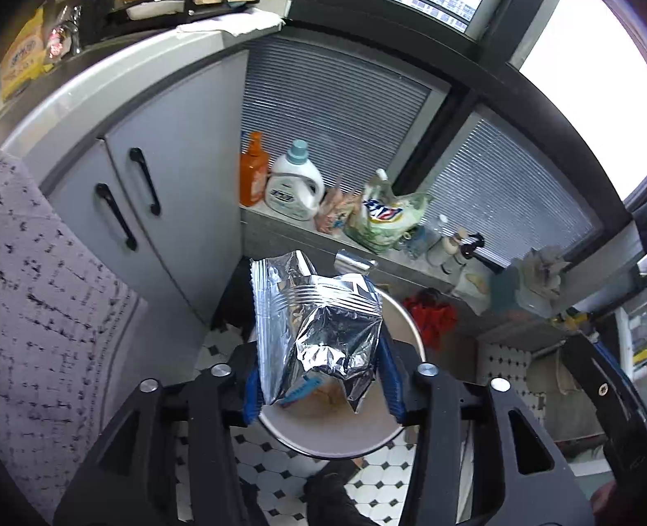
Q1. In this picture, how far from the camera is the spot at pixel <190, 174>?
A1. about 37.8 centimetres

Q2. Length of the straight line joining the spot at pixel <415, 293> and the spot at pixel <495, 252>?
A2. about 37.6 centimetres

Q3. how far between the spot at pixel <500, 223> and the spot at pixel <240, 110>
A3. about 85.6 centimetres

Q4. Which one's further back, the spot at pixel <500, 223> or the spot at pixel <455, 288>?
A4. the spot at pixel <455, 288>

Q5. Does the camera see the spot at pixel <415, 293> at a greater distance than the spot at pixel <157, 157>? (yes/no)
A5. yes

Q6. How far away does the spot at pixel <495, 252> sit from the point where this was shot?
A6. about 83.1 centimetres

